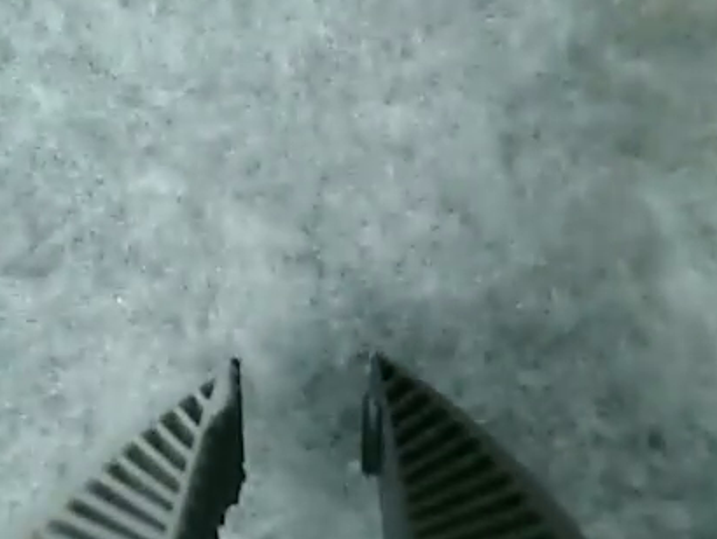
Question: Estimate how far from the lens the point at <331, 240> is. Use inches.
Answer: 5.6in.

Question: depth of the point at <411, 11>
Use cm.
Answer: 15.0cm.

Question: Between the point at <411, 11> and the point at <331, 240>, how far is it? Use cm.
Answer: 4.5cm.

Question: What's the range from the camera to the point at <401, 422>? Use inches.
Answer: 4.3in.

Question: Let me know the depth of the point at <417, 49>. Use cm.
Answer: 14.8cm.

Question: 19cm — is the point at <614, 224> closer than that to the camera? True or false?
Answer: True.

